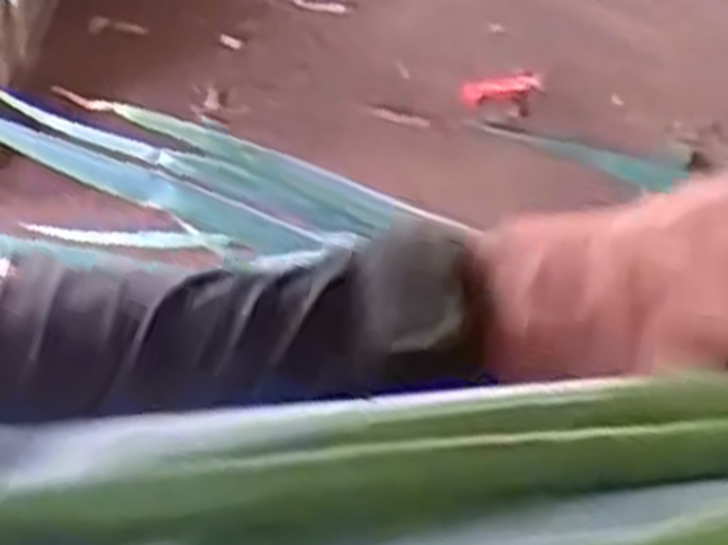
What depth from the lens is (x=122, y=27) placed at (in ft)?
5.001

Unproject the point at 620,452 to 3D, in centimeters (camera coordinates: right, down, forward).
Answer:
(4.9, 3.5, 25.5)

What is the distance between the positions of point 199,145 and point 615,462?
0.749 meters

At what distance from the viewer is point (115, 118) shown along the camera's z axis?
99.4 cm

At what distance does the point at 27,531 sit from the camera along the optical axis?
0.249 metres

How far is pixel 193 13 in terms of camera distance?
1.543 m

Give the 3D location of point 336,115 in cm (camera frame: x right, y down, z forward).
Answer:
(-3.4, -19.7, 157.8)

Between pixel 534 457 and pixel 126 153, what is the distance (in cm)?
78.0

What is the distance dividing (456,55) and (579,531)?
1.509m

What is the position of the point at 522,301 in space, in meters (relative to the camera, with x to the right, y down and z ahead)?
(0.038, 0.007, 0.315)

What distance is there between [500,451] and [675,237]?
0.076 metres

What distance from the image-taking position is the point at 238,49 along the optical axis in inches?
61.50

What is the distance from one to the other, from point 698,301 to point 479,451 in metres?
0.074

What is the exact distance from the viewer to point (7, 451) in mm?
268

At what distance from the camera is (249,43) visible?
1.567 m

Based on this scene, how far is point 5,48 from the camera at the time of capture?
1371 mm

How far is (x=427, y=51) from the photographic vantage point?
1709mm
